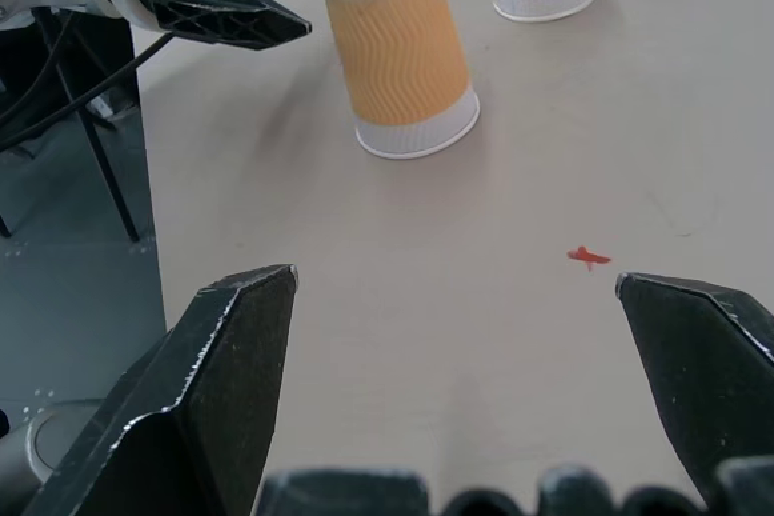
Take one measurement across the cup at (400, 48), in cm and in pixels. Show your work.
Physical size ≈ 5.6 cm
Edges: (343, 66), (455, 31)
Size in the image = sqrt((455 - 343)^2 + (66 - 31)^2) = 117 px
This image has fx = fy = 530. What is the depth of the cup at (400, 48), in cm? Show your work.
Distance = focal length * physical size / size in the image = 530 * 5.6 / 117 = 25.4 cm
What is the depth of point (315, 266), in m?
0.24
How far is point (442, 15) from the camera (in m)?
0.25
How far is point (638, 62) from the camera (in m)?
0.29
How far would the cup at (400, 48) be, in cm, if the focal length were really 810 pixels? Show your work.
Distance = focal length * physical size / size in the image = 810 * 5.6 / 117 = 38.8 cm
